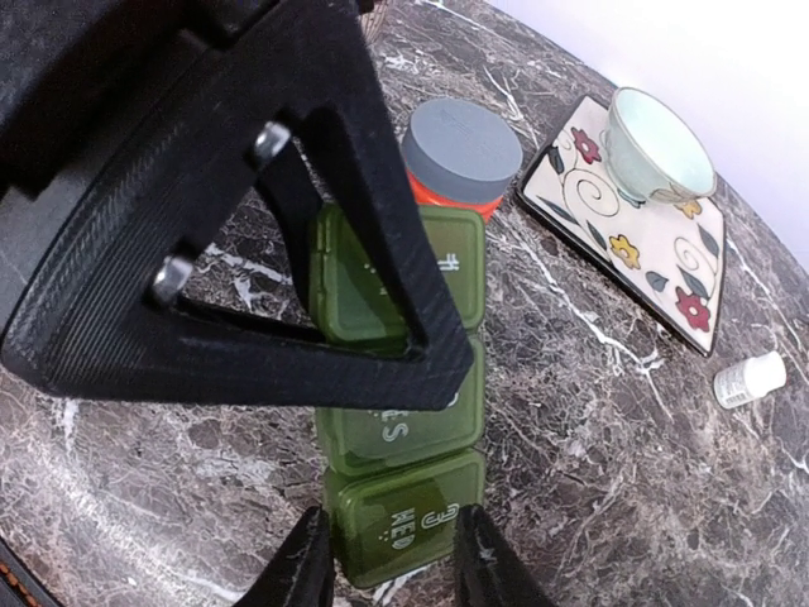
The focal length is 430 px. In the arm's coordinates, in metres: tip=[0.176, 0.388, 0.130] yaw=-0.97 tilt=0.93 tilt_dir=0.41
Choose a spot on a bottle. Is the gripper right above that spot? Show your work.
Bottle: pixel (754, 378)
Spot straight below the gripper: (394, 524)
Offset right in the image ≈ 0.304 m
Offset up in the image ≈ 0.065 m
Image right, in the arm's axes = (cos(yaw), sin(yaw)) = (cos(-0.97), sin(-0.97)) = (0.565, -0.825)
Image up, in the arm's axes = (-sin(yaw), cos(yaw)) = (0.825, 0.565)
Move = offset right × image right + offset up × image up = 0.304 × (0.565, -0.825) + 0.065 × (0.825, 0.565) = (0.225, -0.214) m
Target = tip + move = (0.176, 0.388) + (0.225, -0.214) = (0.401, 0.174) m
Length of the move = √(0.225² + (-0.214)²) = 0.311 m
Lined up (within 0.02 m)? 0.311 ≥ 0.02, so no
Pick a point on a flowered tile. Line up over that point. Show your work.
Flowered tile: pixel (661, 249)
Spot straight below the gripper: (394, 524)
Offset right in the image ≈ 0.265 m
Offset up in the image ≈ 0.193 m
Image right, in the arm's axes = (cos(yaw), sin(yaw)) = (cos(-0.97), sin(-0.97)) = (0.565, -0.825)
Image up, in the arm's axes = (-sin(yaw), cos(yaw)) = (0.825, 0.565)
Move = offset right × image right + offset up × image up = 0.265 × (0.565, -0.825) + 0.193 × (0.825, 0.565) = (0.309, -0.110) m
Target = tip + move = (0.176, 0.388) + (0.309, -0.110) = (0.485, 0.278) m
Length of the move = √(0.309² + (-0.110)²) = 0.328 m
Already lined up (within 0.02 m)? 0.328 ≥ 0.02, so no
